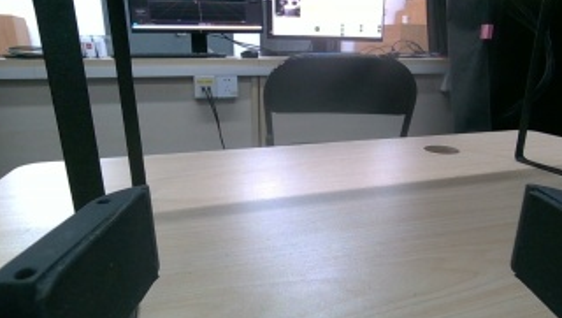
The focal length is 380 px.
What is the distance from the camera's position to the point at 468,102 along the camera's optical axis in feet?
4.999

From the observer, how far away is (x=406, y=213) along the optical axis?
1.161 feet

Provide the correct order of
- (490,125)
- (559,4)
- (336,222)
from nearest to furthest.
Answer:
(336,222) → (559,4) → (490,125)

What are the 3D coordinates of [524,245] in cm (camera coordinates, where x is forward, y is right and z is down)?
(8.7, 5.8, 2.0)

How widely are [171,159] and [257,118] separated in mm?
1110

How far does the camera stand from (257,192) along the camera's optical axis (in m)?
0.402

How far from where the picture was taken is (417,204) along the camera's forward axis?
37.3cm

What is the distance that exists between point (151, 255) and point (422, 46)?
225.2 cm

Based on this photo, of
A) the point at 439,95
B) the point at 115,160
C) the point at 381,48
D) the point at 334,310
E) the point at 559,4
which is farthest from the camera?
the point at 381,48

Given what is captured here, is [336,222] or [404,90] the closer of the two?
[336,222]

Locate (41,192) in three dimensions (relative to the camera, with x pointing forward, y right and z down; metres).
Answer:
(0.406, -0.251, 0.035)

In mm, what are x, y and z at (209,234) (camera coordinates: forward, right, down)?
(311, -58, 62)

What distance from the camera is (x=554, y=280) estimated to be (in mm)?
78

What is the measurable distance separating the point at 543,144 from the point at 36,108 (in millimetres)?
1533

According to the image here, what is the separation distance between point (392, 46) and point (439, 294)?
2.101m

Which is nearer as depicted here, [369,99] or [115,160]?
[115,160]

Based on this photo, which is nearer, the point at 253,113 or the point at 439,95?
the point at 253,113

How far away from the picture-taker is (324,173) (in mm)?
471

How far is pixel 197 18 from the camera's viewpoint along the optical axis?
70.30 inches

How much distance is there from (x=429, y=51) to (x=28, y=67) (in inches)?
72.65

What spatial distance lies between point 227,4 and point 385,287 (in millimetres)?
1785

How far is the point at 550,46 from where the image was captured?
4.529 feet

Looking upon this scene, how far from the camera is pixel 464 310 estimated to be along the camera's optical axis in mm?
217
